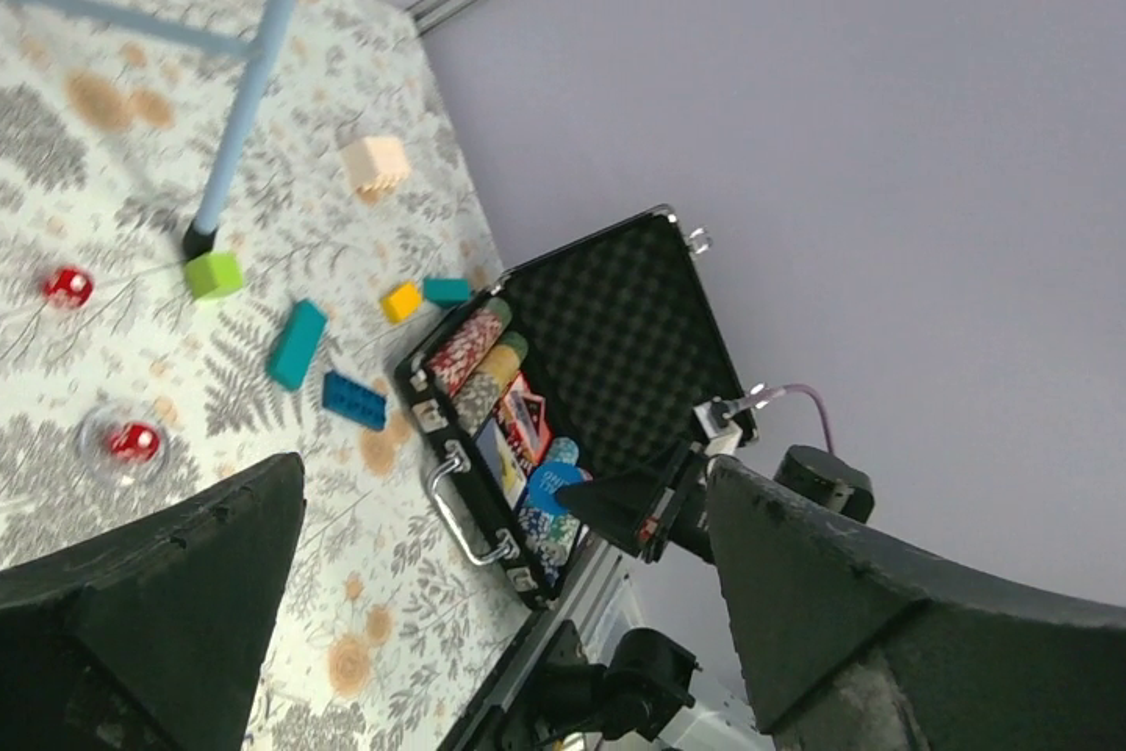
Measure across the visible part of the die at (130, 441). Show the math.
True span ≈ 2.8 cm
Edges: (108, 441), (160, 441)
Span in pixels = 160 - 108 = 52 px
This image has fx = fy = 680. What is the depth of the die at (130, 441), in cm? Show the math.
Distance = focal length × true span / span in pixels = 680 × 2.8 / 52 = 36.6 cm
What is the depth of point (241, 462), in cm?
44.8
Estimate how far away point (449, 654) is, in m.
0.579
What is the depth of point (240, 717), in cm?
11.5
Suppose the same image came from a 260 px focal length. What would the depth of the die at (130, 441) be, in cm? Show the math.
Distance = focal length × true span / span in pixels = 260 × 2.8 / 52 = 14.0 cm
